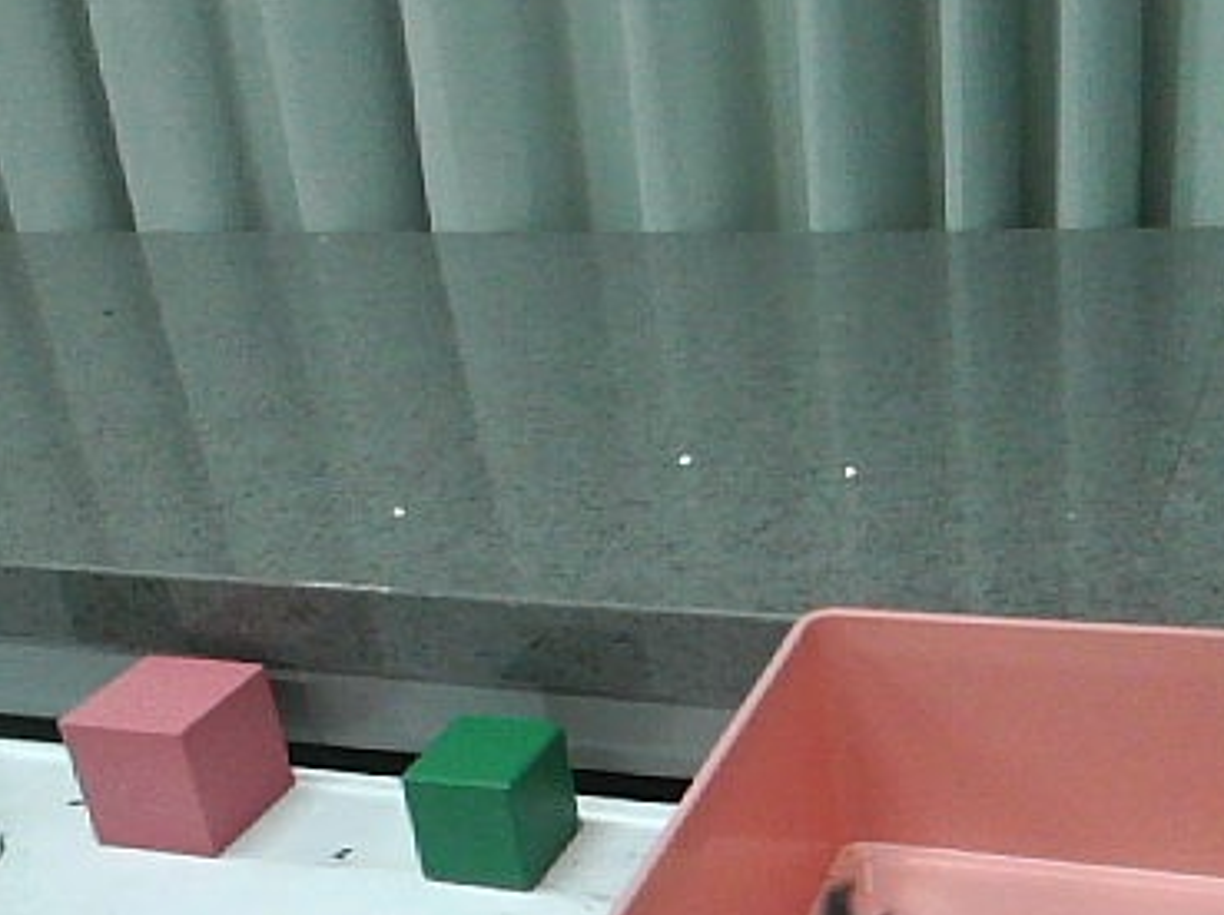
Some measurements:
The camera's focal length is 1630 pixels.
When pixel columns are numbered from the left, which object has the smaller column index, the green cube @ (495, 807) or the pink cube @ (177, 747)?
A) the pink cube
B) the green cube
A
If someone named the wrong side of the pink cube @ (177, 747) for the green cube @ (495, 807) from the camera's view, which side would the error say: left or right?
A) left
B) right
A
